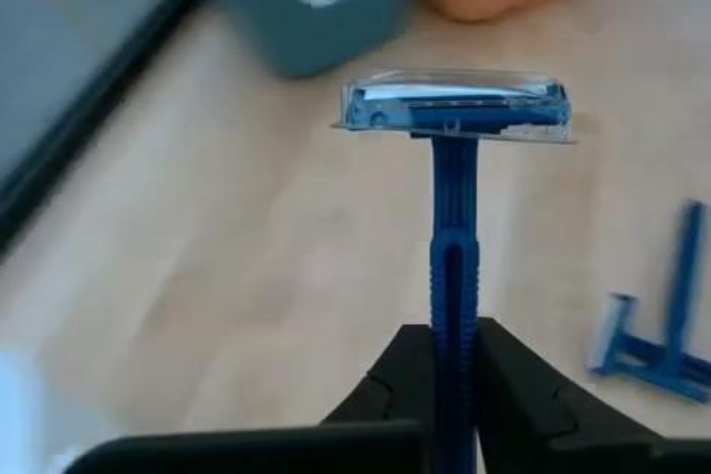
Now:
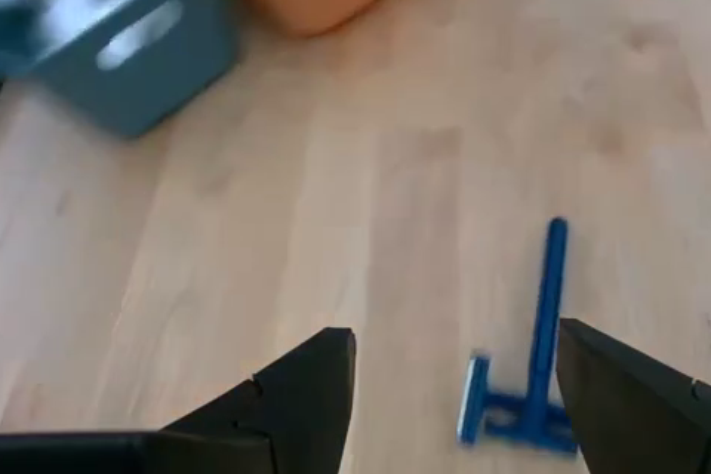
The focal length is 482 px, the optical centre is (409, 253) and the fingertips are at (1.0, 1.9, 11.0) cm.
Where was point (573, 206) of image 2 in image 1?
[708, 194]
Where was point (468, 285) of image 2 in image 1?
[606, 244]
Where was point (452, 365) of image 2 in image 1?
[587, 306]
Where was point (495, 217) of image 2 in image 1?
[634, 193]
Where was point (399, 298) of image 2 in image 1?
[540, 246]
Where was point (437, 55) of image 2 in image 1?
[584, 55]
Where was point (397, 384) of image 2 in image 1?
[534, 315]
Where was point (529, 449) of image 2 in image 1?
[658, 390]
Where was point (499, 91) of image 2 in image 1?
[642, 93]
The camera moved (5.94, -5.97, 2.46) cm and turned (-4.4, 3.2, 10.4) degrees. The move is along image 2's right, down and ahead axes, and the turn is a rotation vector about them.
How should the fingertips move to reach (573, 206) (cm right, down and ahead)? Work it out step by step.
Same point in image 1: (708, 194)
Lens distortion: small
With the camera's turn undone = (708, 194) rotated by (4.4, -3.2, -10.4) degrees = (658, 109)
Disparity in y = 109 - 206 = -97 px
Pixels from centre = 109 - 253 = -144 px
Depth = (focal length * move down - pixels from centre * move ahead) / disparity = (482 * (-5.97) - (-144) * 2.46) / (-97) = (-2877.54 - (-354.24)) / (-97) = -2523.3 / (-97) = 26.0 cm
Right of the camera = (x - centre x) * depth / focal length = (573 - 409) * 26.0 / 482 = 8.8 cm
Down from the camera = (y - centre y) * depth / focal length = (206 - 253) * 26.0 / 482 = -2.5 cm
From the fingertips = (right, down, depth) - fingertips = (8.8, -2.5, 26.0) - (1.0, 1.9, 11.0) = (7.8, -4.4, 15.0) cm
Would the fingertips close on that exact spot? no
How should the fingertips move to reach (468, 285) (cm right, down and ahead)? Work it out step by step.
Same point in image 1: (606, 244)
Lens distortion: small
With the camera's turn undone = (606, 244) rotated by (4.4, -3.2, -10.4) degrees = (569, 175)
Disparity in y = 175 - 285 = -110 px
Pixels from centre = 175 - 253 = -78 px
Depth = (focal length * move down - pixels from centre * move ahead) / disparity = (482 * (-5.97) - (-78) * 2.46) / (-110) = (-2877.54 - (-191.88)) / (-110) = -2685.66 / (-110) = 24.4 cm
Right of the camera = (x - centre x) * depth / focal length = (468 - 409) * 24.4 / 482 = 3.0 cm
Down from the camera = (y - centre y) * depth / focal length = (285 - 253) * 24.4 / 482 = 1.6 cm
From the fingertips = (right, down, depth) - fingertips = (3.0, 1.6, 24.4) - (1.0, 1.9, 11.0) = (2.0, -0.3, 13.4) cm
Would the fingertips close on that exact spot? no
